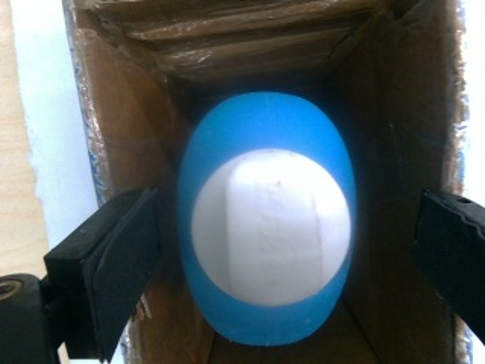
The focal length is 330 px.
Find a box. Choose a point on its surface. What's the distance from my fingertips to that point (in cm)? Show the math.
Where the fingertips would meet: pixel (281, 204), depth: about 11.4 cm
Box: pixel (361, 55), depth: about 14.7 cm
Forward = object depth - fingertip depth = 14.7 - 11.4 = 3.3 cm
Right of the fingertips: about 3.9 cm
Down from the fingertips: about -6.4 cm
Total distance = sqrt(forward^2 + right^2 + down^2) = sqrt(3.3^2 + 3.9^2 + (-6.4)^2) = 8.2 cm
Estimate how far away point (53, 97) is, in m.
0.26
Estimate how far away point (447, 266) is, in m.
0.08
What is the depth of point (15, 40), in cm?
25.6
